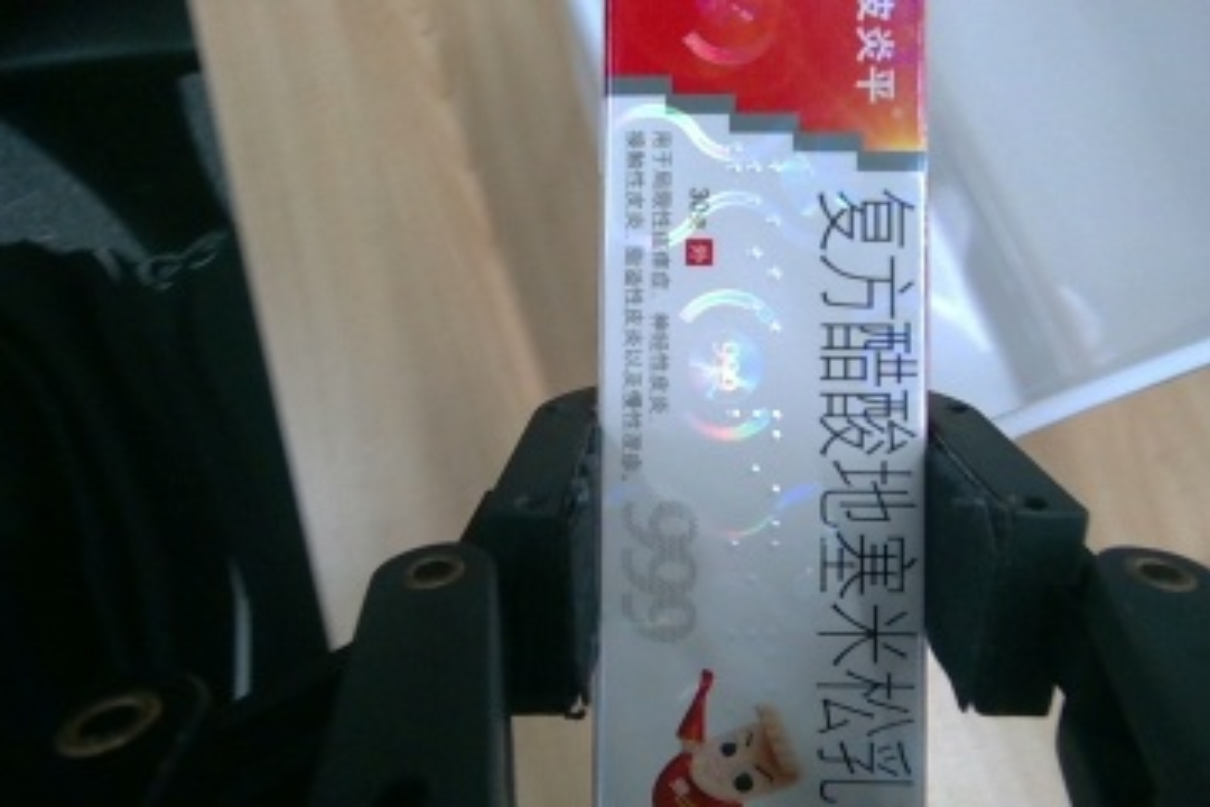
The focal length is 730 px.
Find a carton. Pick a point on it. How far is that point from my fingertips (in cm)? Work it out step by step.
Where the fingertips would meet: pixel (745, 445), depth ≈ 11.2 cm
Carton: pixel (768, 337), depth ≈ 8.8 cm
Ahead = object depth − fingertip depth = 8.8 − 11.2 = -2.4 cm
Right of the fingertips ≈ 0.1 cm
Down from the fingertips ≈ -1.4 cm
Distance = √(ahead² + right² + down²) = √((-2.4)² + 0.1² + (-1.4)²) = 2.8 cm
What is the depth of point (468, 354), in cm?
29.6
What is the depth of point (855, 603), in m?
0.085
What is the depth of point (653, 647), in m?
0.086
